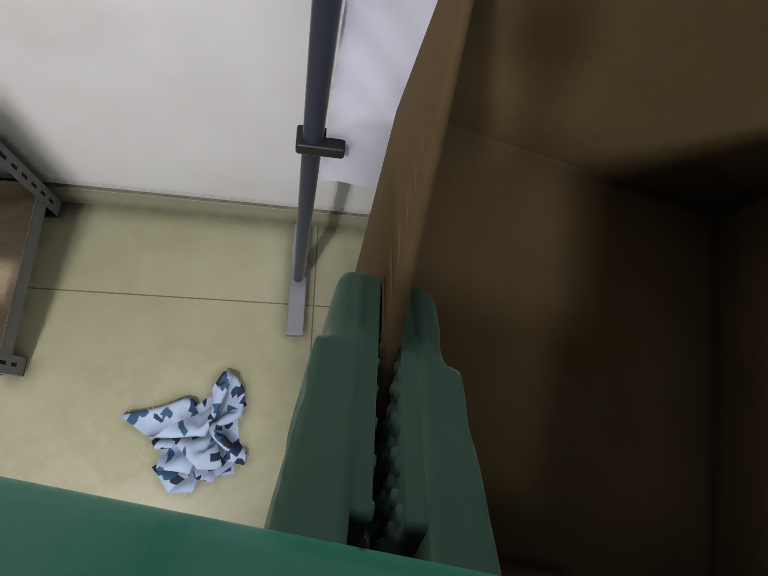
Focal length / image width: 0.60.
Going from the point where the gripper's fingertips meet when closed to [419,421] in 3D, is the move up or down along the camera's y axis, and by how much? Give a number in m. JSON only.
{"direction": "down", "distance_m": 0.025}

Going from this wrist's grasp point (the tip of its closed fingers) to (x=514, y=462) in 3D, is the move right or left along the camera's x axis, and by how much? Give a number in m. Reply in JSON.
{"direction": "right", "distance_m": 0.064}

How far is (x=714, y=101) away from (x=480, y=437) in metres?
0.186

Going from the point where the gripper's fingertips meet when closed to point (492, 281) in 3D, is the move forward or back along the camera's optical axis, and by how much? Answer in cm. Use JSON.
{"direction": "forward", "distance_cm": 10.1}

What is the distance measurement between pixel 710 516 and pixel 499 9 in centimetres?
26.1

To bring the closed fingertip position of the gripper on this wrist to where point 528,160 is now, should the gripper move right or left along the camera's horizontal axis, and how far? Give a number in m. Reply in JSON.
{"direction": "right", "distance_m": 0.085}

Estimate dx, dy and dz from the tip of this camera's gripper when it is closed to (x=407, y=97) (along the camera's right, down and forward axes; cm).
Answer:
(1.2, -8.4, 6.5)

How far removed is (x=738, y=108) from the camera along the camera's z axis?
21.2 centimetres

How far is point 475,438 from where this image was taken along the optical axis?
0.735 feet

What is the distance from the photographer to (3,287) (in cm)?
93.7

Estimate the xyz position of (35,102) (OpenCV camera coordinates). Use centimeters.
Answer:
(-56.7, -30.2, 76.7)

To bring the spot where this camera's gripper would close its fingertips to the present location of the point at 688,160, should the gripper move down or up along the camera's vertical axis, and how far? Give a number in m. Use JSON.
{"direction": "up", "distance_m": 0.066}

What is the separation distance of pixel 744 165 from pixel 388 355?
25.0 centimetres

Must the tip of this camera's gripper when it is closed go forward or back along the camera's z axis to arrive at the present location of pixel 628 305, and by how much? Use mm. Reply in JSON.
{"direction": "forward", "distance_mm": 114}

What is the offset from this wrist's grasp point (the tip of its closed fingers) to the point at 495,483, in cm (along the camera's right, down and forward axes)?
(5.3, 9.3, 7.4)

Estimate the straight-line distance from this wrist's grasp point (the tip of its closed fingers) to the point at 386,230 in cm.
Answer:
1.7

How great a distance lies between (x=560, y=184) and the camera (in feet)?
0.894

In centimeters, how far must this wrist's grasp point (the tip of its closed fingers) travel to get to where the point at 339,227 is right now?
108.8

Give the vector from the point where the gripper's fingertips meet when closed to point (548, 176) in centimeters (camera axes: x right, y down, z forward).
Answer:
(9.6, -6.3, 12.6)

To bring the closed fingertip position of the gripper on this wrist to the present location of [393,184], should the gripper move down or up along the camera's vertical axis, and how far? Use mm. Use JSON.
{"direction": "up", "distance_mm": 35}
